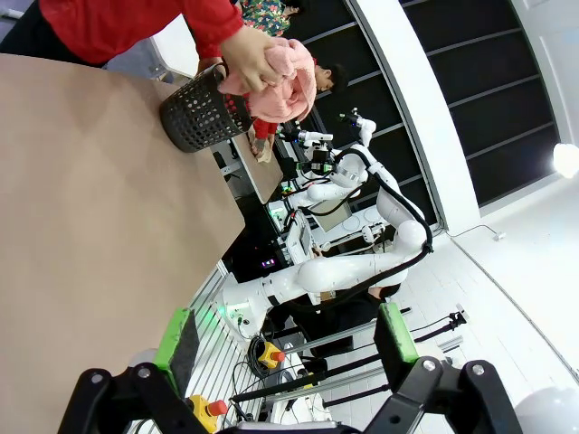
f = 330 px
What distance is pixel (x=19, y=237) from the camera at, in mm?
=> 333 mm.
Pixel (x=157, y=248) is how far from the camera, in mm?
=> 655 mm.
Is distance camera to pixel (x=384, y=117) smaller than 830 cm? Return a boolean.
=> True
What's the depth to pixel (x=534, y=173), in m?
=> 3.957 m.
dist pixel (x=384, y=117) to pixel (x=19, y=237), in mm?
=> 4529 mm.
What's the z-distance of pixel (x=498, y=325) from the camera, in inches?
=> 93.7 in.
